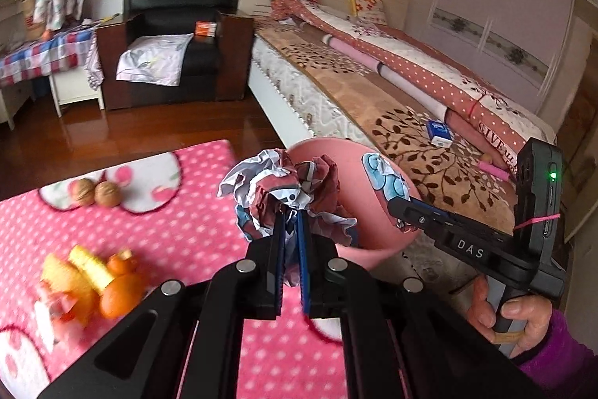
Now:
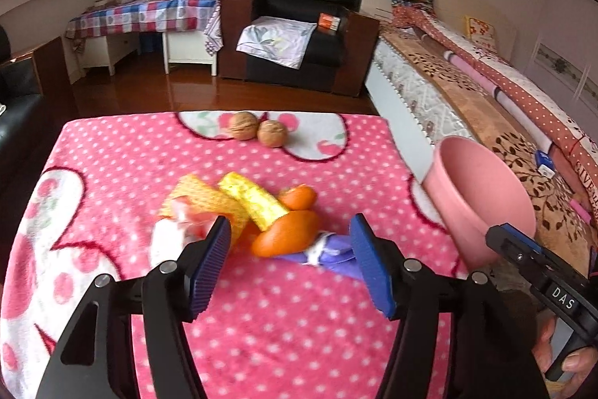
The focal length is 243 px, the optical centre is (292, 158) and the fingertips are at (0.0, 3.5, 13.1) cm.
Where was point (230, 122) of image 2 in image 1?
[74, 192]
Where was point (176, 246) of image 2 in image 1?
[49, 322]
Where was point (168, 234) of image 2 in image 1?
[42, 313]
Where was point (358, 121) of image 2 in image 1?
[193, 154]
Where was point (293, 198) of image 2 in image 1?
[114, 265]
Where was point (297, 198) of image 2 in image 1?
[116, 265]
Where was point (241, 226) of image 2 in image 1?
[87, 295]
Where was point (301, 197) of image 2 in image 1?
[118, 264]
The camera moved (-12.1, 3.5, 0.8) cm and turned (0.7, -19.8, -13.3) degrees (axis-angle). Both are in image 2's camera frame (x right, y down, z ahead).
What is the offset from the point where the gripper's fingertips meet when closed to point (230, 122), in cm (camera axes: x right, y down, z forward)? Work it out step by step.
Same point in image 1: (74, 192)
Lens distortion: too large to triangulate
Depth by eye ~ 29.3 cm
Right of the camera ~ -7.7 cm
Down from the camera ~ -4.5 cm
Offset = (right, down, depth) - fingertips = (-7.7, -4.5, 29.3) - (0.0, 3.5, 13.1) = (-7.7, -8.0, 16.2) cm
Between the fingers? no
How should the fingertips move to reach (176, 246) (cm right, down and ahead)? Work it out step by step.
Same point in image 1: (49, 322)
Lens distortion: too large to triangulate
Depth by eye ~ 14.9 cm
Right of the camera ~ -8.1 cm
Down from the camera ~ 6.2 cm
Offset = (right, down, depth) - fingertips = (-8.1, 6.2, 14.9) - (0.0, 3.5, 13.1) = (-8.1, 2.7, 1.8) cm
Between the fingers? no
